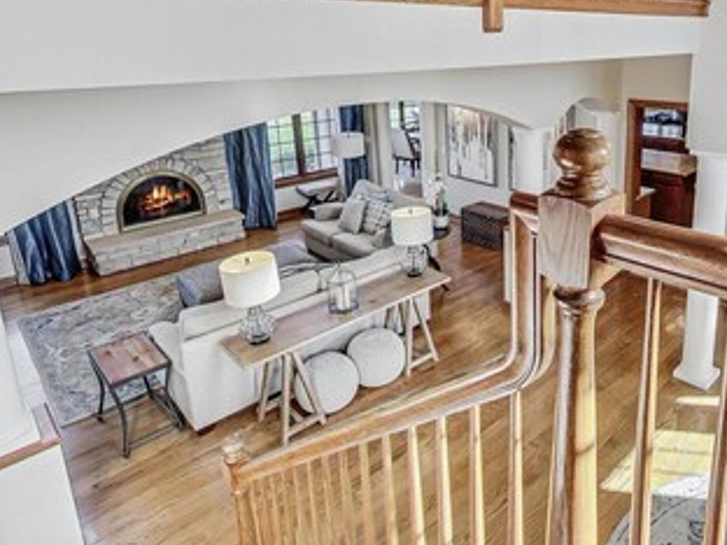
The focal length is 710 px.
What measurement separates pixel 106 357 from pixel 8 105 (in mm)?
2975

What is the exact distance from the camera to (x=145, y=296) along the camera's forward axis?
8097mm

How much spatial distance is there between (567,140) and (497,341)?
18.4 feet

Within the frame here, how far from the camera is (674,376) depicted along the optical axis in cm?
532

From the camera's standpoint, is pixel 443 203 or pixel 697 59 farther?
pixel 443 203

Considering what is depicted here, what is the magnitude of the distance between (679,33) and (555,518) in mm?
4094

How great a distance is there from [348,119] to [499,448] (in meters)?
7.42

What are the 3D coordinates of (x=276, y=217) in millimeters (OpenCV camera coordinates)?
(-1145, -747, 10481)

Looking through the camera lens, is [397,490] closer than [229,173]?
Yes

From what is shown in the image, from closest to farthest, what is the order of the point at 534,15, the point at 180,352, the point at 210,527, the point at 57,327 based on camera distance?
the point at 534,15, the point at 210,527, the point at 180,352, the point at 57,327

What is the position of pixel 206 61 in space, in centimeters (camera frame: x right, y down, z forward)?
(-46, -64, 236)

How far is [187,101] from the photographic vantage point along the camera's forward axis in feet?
10.6

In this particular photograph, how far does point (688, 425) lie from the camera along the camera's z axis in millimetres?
4745

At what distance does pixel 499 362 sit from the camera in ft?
3.76

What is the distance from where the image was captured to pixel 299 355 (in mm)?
5488

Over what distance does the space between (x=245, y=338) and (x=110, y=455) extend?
45.7 inches

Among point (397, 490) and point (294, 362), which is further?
point (294, 362)

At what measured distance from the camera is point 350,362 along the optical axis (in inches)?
221

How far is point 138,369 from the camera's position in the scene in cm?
526

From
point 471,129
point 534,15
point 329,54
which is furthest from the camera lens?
point 471,129

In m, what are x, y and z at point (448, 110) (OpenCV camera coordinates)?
(1.21, -2.22, 9.88)

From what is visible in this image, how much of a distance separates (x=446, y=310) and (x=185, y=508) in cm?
347

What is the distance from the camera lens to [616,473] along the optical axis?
13.9 ft
